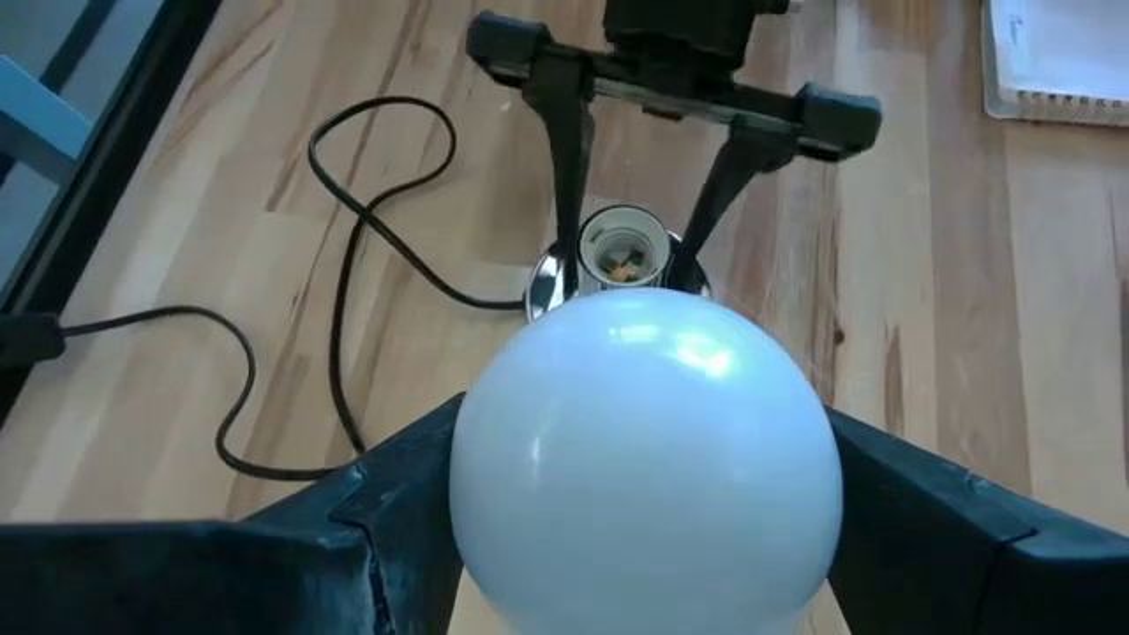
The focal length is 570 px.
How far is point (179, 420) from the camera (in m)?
0.303
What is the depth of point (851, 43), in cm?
37.0
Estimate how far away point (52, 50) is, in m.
0.372
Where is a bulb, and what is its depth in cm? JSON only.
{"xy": [648, 478], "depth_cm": 7.1}
